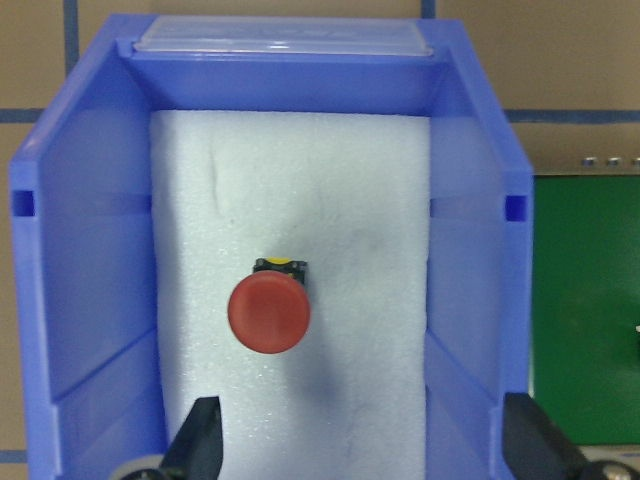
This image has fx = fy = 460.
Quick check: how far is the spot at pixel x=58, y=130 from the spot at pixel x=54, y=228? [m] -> 0.039 meters.
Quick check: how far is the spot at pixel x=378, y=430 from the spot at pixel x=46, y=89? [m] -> 0.303 meters.
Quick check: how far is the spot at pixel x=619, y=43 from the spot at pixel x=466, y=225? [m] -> 0.190 meters.
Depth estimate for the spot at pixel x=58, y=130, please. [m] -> 0.185 meters.
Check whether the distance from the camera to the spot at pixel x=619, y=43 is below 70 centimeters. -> Yes.
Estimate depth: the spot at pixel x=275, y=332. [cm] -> 20.8 centimeters.
